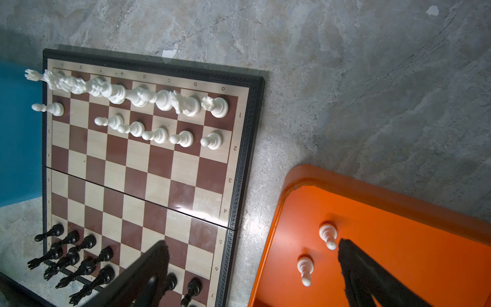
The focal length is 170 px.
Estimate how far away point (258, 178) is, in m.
0.183
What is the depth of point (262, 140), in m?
0.179
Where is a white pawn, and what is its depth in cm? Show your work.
Position in the image: (183, 139)
Endpoints: (173, 144), (193, 135)
Span in the image = √((193 − 173)² + (144 − 135)²) = 22 px
True span ≈ 2.2 cm
Distance = focal length × true span ÷ span in the image = 170 × 2.2 ÷ 22 = 17.0 cm
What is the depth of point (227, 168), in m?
0.174
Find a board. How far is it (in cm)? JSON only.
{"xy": [130, 190], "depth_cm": 20.5}
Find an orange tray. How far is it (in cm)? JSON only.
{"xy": [430, 244], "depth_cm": 14.8}
